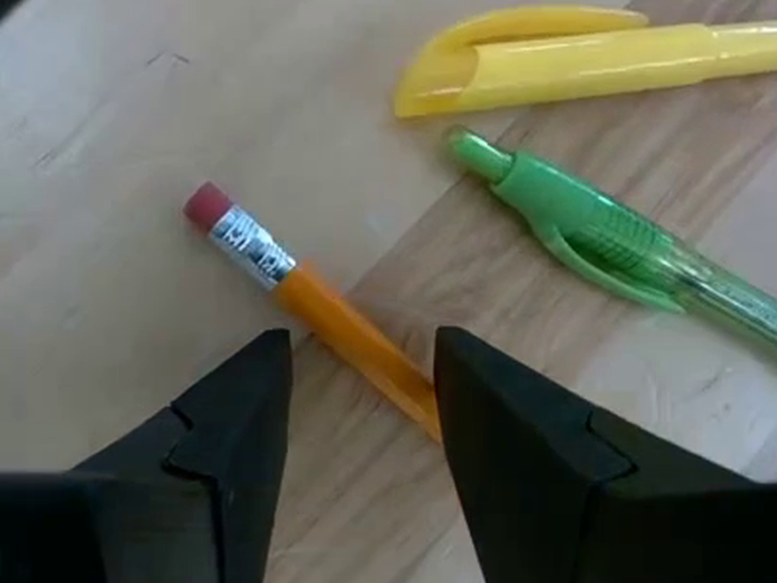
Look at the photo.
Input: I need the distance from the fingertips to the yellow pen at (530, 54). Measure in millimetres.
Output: 59
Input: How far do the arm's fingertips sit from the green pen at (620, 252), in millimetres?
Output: 50
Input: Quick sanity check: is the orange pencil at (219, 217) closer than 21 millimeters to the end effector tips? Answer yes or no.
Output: No
